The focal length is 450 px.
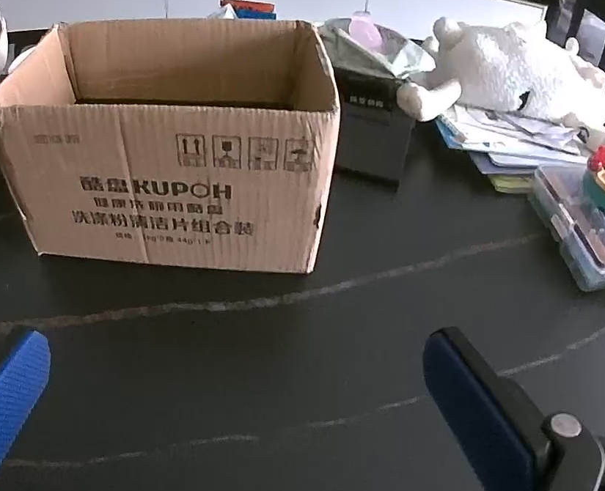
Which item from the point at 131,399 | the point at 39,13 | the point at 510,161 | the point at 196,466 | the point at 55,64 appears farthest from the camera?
the point at 39,13

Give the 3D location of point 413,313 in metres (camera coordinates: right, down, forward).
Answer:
(0.087, 0.054, 0.344)

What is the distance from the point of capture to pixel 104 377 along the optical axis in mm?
278

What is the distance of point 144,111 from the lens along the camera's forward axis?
0.778 feet

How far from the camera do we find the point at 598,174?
1.230ft

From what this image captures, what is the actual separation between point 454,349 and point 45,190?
287 mm

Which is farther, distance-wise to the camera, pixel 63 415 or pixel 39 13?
pixel 39 13

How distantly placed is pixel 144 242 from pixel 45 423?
0.154 meters

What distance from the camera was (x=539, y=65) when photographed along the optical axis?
1.511 feet

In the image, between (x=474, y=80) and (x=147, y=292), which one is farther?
(x=474, y=80)

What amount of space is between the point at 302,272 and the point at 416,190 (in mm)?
163

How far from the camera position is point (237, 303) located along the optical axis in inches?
13.19

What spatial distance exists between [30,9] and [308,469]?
5.361 feet

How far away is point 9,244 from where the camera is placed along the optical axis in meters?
0.341

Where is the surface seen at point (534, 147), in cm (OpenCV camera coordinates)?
(28.3, -10.7, 48.1)

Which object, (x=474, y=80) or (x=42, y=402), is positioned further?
(x=474, y=80)

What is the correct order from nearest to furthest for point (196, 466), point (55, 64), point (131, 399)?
point (196, 466), point (131, 399), point (55, 64)

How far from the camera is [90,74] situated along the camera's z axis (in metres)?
0.349

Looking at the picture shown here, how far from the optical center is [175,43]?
341 millimetres

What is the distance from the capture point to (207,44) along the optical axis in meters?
0.344

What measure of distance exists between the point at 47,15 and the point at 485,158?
4.869ft

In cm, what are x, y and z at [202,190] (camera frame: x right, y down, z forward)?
(-6.5, -3.6, 28.5)

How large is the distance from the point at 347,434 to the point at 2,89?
33.0 cm
